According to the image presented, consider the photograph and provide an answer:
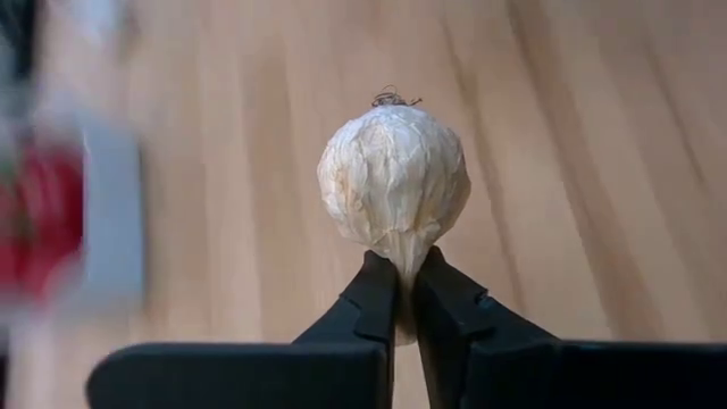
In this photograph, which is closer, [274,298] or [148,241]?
[274,298]

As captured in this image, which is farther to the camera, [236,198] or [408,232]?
[236,198]

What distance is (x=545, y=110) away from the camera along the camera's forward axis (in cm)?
25.4

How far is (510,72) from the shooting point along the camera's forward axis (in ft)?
0.883

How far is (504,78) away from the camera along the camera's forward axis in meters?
0.269

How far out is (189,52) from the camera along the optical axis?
1.275 feet

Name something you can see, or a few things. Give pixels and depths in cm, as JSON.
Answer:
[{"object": "whitish garlic bulb", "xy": [392, 188], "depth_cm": 9.3}]

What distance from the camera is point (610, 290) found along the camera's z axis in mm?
218

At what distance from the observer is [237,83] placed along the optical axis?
0.355 metres

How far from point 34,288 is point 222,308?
0.145 metres

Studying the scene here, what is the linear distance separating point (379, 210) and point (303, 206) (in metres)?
0.213

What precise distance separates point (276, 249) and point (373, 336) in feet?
0.824

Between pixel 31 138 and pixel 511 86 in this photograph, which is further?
pixel 31 138

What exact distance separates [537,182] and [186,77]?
0.352 m

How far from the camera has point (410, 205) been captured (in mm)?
93

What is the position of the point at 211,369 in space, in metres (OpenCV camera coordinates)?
(-0.015, 0.015, 0.035)

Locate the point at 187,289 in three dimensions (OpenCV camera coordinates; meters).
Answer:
(-0.156, 0.071, 0.319)

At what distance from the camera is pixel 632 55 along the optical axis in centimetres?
24.4
